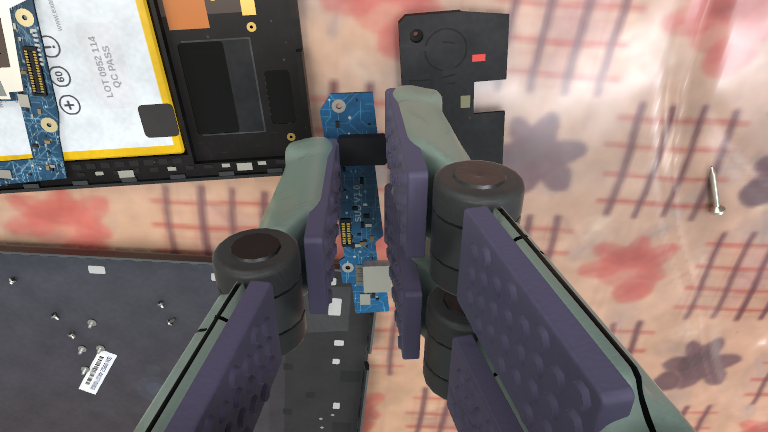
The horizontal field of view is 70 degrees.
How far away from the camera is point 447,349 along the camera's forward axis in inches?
3.96

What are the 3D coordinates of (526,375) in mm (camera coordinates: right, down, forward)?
(18, 20, 68)

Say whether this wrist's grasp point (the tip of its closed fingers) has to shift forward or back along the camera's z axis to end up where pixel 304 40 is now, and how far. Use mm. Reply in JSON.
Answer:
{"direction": "forward", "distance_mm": 41}

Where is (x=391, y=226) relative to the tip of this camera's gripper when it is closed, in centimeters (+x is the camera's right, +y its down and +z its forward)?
(0.7, 0.6, 0.0)

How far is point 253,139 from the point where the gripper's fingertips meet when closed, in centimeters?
7.1

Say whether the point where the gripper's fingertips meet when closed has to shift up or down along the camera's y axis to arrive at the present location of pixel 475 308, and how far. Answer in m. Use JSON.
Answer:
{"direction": "down", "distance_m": 0.017}

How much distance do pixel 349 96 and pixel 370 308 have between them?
68 mm

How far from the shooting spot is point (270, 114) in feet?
0.592

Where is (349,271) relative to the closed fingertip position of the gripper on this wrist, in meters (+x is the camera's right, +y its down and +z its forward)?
(-0.005, 0.020, 0.031)

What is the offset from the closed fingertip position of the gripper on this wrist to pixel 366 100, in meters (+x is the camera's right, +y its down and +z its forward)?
(0.001, -0.025, 0.005)

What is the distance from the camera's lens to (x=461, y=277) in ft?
0.289

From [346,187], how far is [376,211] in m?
0.011

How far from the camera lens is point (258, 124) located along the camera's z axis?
182 mm

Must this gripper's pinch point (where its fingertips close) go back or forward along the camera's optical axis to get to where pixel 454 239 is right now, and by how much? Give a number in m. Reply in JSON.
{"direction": "back", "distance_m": 0.042}

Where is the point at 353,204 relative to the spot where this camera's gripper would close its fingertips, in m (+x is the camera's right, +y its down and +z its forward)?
(-0.004, 0.001, 0.020)

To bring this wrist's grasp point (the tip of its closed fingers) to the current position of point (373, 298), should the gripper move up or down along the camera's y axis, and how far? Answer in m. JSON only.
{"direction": "down", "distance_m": 0.029}

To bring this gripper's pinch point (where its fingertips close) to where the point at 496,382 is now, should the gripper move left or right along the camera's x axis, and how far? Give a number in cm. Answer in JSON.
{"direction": "right", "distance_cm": 2.3}

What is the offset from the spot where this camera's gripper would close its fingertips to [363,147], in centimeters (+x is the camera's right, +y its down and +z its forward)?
(0.0, -1.4, 0.8)

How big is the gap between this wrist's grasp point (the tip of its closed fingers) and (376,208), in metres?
0.021
